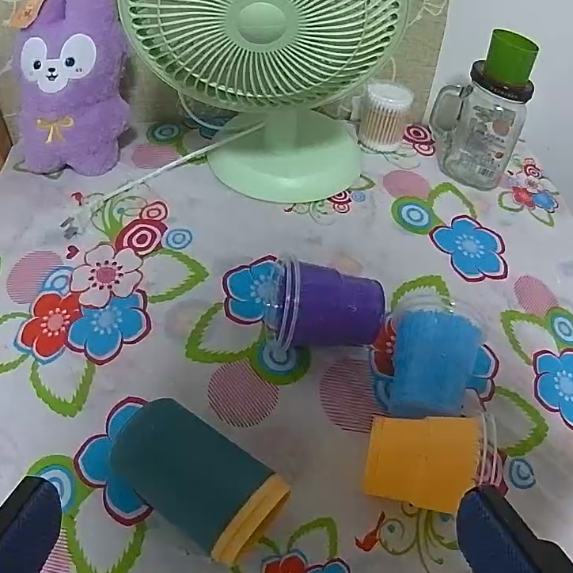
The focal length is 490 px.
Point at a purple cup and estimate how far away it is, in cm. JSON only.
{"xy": [325, 312], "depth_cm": 34.9}
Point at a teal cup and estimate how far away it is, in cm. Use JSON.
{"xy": [196, 480], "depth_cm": 28.1}
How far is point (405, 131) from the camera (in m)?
0.58
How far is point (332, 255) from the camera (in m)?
0.45
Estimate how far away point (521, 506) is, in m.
0.32
